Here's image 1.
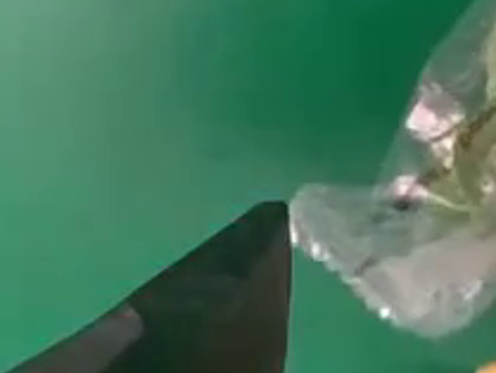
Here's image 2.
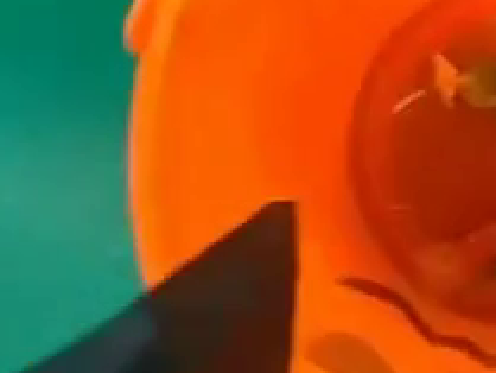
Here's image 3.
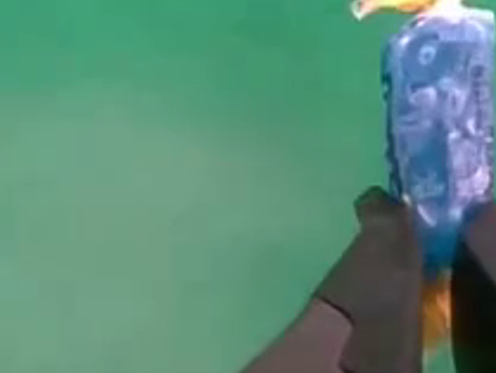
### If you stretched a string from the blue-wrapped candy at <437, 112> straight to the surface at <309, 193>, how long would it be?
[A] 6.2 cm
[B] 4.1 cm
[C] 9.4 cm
[C] 9.4 cm

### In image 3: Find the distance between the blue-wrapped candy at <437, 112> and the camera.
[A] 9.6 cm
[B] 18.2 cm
[A] 9.6 cm

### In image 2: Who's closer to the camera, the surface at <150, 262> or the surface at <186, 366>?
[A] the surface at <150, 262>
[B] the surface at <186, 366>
[B] the surface at <186, 366>

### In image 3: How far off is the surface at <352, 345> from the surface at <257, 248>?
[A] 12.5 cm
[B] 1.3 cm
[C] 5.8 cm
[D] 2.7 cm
[A] 12.5 cm

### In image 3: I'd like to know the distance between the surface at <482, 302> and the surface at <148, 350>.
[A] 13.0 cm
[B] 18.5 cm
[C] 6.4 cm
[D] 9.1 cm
[A] 13.0 cm

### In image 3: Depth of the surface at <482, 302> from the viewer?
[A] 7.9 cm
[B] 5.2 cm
[A] 7.9 cm

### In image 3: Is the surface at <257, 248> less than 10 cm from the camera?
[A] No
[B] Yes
[A] No

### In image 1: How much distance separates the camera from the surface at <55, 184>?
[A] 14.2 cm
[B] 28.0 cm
[A] 14.2 cm

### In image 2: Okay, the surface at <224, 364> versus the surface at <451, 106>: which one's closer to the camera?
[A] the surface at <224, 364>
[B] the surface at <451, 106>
[A] the surface at <224, 364>

